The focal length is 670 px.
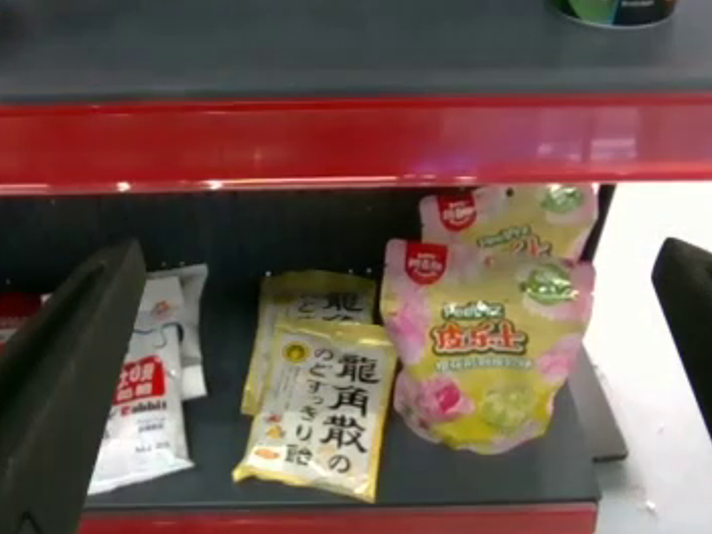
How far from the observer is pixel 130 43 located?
34.1 cm

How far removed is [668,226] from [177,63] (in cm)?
156.4

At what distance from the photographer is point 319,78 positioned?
12.10 inches

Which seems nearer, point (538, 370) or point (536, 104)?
point (536, 104)

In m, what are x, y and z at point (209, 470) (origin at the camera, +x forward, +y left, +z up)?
(0.621, 0.139, -0.192)

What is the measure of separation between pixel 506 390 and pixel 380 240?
0.248 meters

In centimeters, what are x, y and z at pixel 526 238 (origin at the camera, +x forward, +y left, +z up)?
(61.5, -15.5, 2.5)

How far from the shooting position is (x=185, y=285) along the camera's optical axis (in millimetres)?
755

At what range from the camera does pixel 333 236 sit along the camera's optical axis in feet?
2.521

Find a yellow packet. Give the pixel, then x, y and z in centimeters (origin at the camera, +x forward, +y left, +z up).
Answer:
(321, 407), at (64.6, 3.5, -13.7)

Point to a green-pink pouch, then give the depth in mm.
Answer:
(495,325), 562 mm

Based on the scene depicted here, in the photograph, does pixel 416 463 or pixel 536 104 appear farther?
pixel 416 463

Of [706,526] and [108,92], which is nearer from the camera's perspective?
[108,92]

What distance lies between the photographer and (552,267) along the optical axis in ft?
1.795

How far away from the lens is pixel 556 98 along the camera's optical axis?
305mm

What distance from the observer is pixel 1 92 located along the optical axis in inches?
12.07

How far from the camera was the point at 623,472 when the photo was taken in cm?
118.4

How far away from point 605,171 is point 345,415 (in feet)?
1.301

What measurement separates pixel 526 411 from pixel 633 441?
72.4cm
